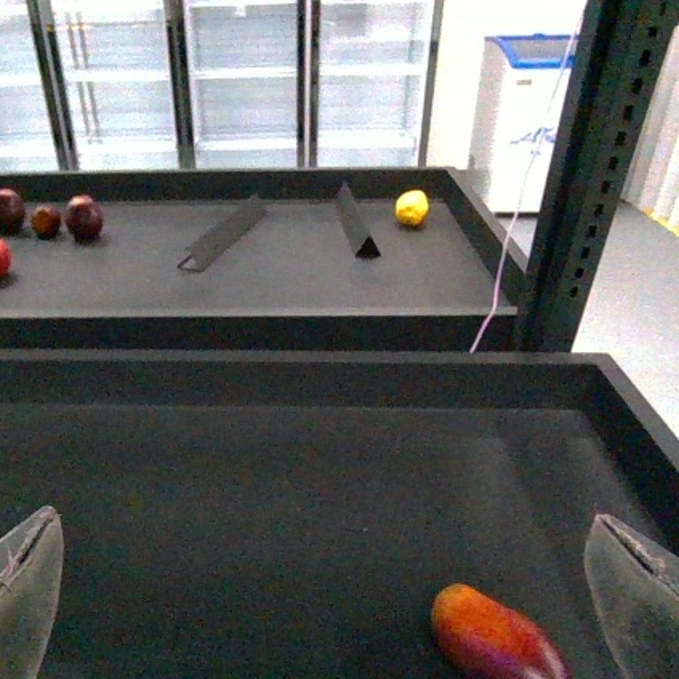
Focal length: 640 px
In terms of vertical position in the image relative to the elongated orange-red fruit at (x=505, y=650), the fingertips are further up.
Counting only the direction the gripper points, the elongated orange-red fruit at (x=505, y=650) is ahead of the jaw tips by 24 centimetres.
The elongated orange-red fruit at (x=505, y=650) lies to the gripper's right.
